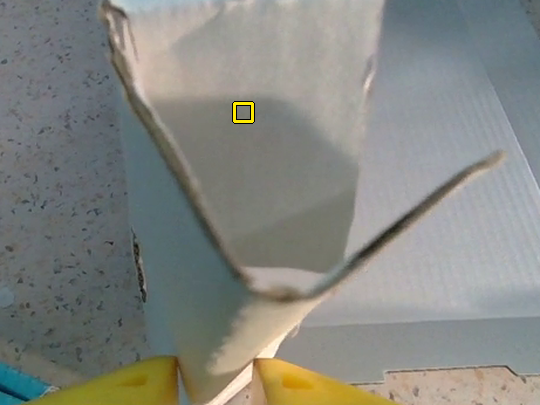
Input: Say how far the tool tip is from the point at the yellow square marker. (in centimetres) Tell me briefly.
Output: Around 6.1 cm, I'd say.
